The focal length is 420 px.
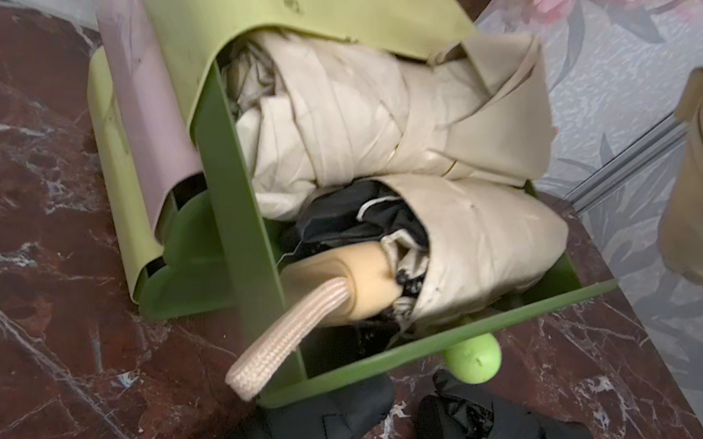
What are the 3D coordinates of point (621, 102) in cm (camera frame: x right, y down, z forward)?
(41.5, -16.9, 76.2)

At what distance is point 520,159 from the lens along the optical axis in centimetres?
23.9

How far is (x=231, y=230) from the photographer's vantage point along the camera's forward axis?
0.16 m

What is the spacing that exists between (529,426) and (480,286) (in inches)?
9.37

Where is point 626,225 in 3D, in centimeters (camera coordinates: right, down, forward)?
(47.7, 1.4, 84.4)

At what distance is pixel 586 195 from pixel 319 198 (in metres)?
0.83

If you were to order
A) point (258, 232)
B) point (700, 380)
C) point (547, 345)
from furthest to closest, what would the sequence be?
point (700, 380) → point (547, 345) → point (258, 232)

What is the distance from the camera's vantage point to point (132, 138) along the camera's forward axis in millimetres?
243

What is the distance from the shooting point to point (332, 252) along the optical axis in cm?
15.6

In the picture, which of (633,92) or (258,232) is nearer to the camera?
(258,232)

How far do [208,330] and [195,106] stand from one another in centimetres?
19.0

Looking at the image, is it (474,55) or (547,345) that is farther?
(547,345)

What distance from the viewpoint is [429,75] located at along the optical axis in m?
0.21

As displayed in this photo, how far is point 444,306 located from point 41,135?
1.147 ft

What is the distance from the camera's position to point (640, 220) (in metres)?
0.83

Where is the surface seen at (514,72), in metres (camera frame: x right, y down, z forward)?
(0.075, -0.066, 0.225)

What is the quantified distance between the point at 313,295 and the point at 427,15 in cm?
17.6

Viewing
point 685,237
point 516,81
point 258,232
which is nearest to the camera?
point 258,232

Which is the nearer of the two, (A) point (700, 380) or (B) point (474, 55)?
(B) point (474, 55)

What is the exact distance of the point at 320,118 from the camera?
0.551 feet

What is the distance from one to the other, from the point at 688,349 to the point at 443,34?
727 mm

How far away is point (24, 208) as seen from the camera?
0.28m

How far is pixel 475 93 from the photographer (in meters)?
0.22
